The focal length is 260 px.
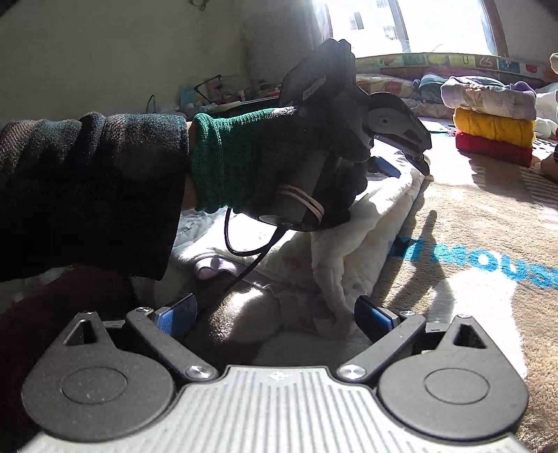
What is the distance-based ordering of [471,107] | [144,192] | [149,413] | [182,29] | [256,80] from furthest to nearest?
[256,80] → [182,29] → [471,107] → [144,192] → [149,413]

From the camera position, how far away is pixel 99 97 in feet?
4.160

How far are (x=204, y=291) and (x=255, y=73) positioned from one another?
7.996ft

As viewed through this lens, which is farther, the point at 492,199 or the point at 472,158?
the point at 472,158

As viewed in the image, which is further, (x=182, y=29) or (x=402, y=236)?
(x=182, y=29)

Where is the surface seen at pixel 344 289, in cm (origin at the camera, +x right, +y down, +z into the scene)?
(4.4, 3.5, 16.0)

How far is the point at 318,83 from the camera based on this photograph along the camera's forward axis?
185 millimetres

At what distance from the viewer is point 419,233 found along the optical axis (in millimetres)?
228

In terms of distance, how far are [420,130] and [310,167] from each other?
0.126 meters

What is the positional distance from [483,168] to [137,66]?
6.708 ft

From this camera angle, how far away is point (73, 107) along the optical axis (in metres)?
1.157

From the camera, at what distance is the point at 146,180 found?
0.455 feet

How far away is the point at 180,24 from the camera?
59.08 inches

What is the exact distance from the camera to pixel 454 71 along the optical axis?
3.575 ft

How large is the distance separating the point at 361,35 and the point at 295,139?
1976 millimetres

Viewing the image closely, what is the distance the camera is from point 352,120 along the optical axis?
196mm

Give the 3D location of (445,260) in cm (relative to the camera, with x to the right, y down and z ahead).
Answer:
(14.2, 2.1, 18.3)

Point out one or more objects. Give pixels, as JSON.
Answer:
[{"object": "folded garment", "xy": [349, 237]}, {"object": "dark sleeve", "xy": [87, 192]}]
